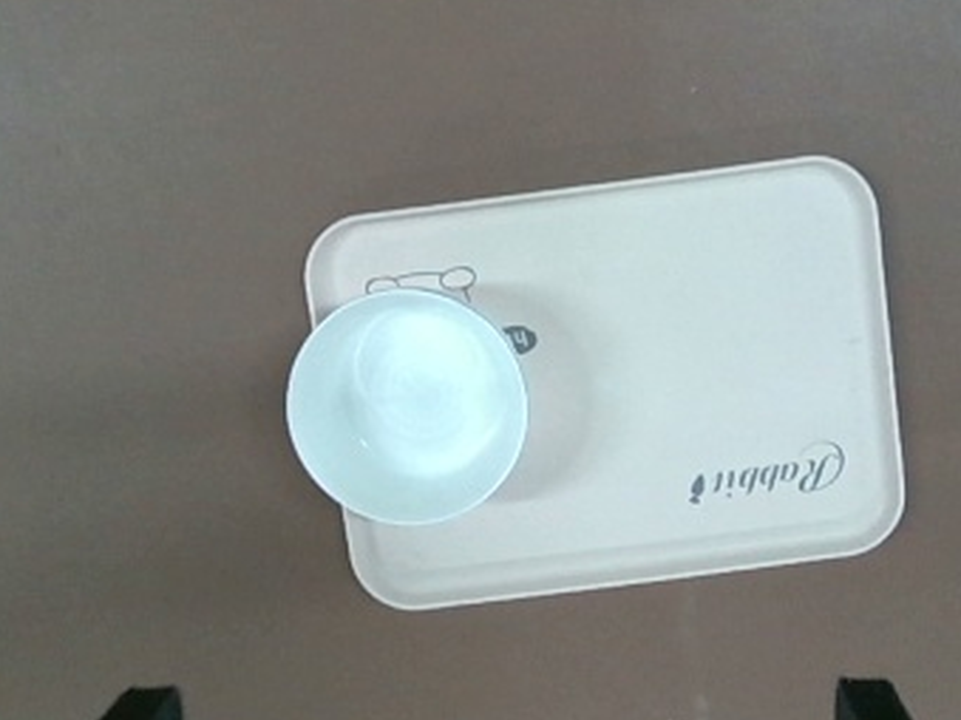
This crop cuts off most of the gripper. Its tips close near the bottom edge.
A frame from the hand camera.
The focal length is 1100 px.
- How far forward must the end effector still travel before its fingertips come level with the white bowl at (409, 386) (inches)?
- 16.4 inches along the approach axis.
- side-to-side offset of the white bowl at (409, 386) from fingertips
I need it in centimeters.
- Around 8.3 centimeters to the left.
